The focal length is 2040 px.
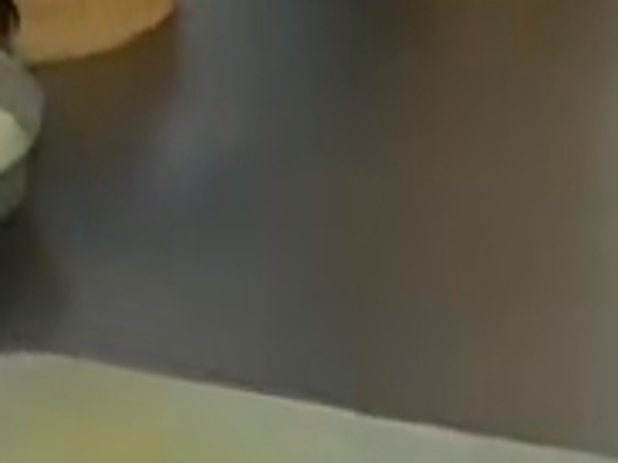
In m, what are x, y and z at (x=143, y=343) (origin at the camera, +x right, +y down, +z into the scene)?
(-0.109, 0.074, 1.349)

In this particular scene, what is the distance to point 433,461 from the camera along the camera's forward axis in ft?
2.45

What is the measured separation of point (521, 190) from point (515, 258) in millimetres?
83

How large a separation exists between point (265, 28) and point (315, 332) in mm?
257

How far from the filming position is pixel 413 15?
1.18 meters

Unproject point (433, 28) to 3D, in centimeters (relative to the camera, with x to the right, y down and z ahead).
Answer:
(7.0, -11.4, 117.3)

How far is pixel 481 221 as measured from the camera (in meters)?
1.19

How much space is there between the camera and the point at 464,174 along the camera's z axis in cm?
114.6

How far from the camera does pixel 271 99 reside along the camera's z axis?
1135 millimetres

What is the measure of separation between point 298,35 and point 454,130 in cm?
10.0

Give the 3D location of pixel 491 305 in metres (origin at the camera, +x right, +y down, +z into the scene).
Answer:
(0.113, 0.046, 1.284)

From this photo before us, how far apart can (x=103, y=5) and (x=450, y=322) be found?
340 mm

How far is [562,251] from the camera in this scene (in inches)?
48.01

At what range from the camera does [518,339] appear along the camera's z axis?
1.32 meters

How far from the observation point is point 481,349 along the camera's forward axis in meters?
1.33

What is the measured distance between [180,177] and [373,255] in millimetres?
140

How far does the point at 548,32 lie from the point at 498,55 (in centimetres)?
3.0

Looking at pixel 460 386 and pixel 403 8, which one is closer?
pixel 403 8

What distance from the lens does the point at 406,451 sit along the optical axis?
2.452 feet
